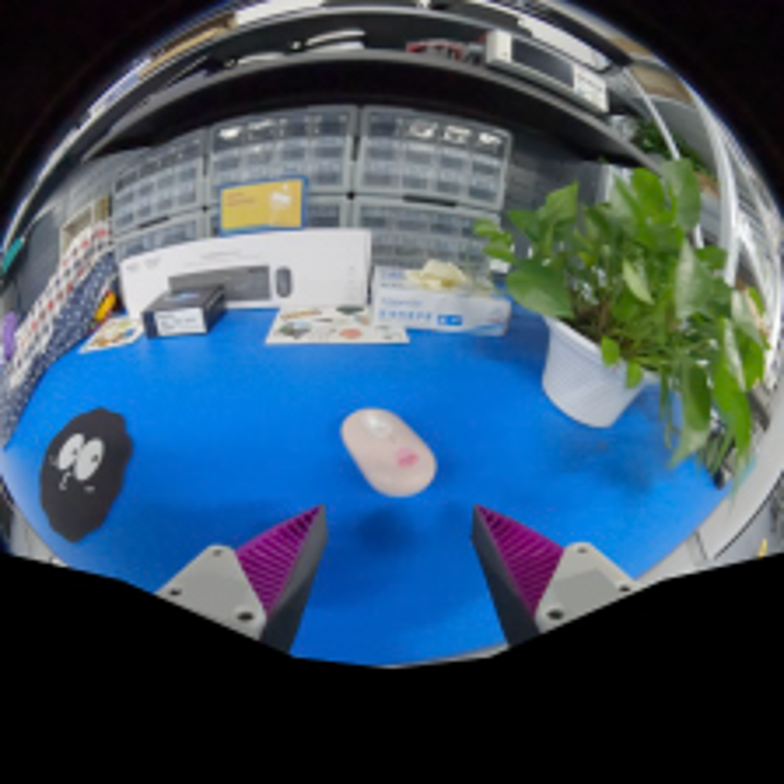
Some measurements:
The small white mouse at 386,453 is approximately 5.4 centimetres in width.
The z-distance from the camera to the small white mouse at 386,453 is 24.4 centimetres.
